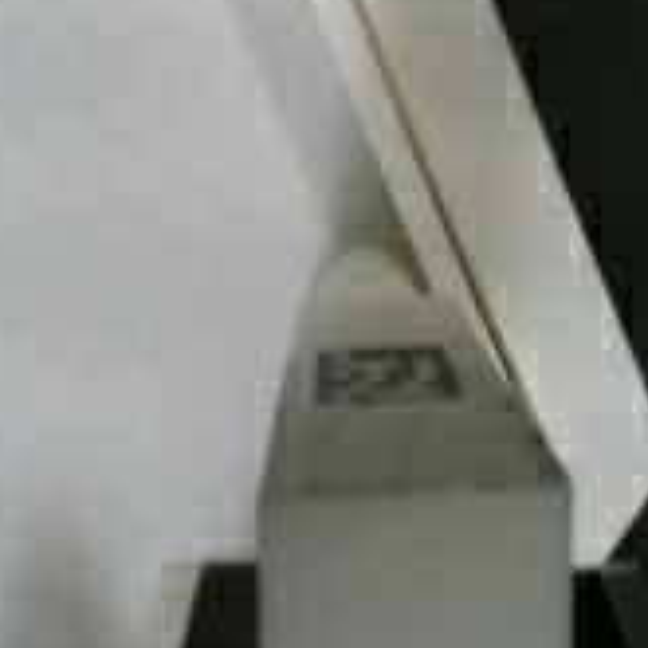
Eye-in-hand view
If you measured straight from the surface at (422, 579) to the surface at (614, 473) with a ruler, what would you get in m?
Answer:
0.093 m.
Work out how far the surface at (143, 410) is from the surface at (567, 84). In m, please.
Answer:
0.115 m.
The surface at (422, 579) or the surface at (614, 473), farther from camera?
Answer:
The surface at (614, 473).
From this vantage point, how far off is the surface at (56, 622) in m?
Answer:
0.166 m.
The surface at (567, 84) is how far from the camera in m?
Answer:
0.150 m.
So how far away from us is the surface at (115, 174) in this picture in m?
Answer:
0.152 m.
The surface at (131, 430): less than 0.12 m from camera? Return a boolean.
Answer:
False
